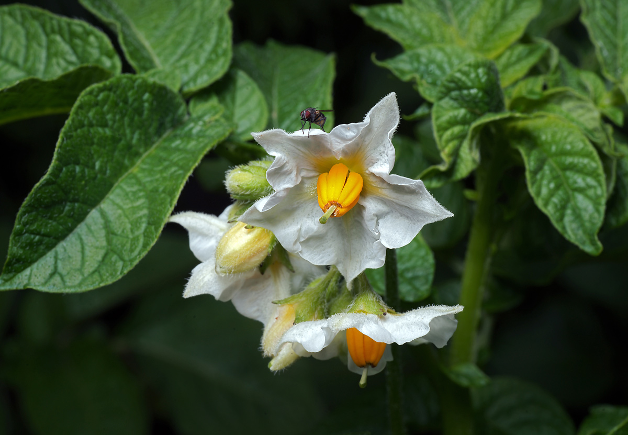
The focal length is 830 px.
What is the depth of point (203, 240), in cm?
12.9
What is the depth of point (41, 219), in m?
0.12
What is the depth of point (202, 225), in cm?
12.9
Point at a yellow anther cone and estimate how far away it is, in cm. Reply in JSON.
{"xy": [338, 190], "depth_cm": 11.3}
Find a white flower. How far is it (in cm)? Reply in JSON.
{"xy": [341, 193], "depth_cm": 11.3}
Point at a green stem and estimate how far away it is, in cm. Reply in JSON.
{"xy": [476, 265], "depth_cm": 15.7}
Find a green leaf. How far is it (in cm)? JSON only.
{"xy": [562, 177], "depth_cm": 13.4}
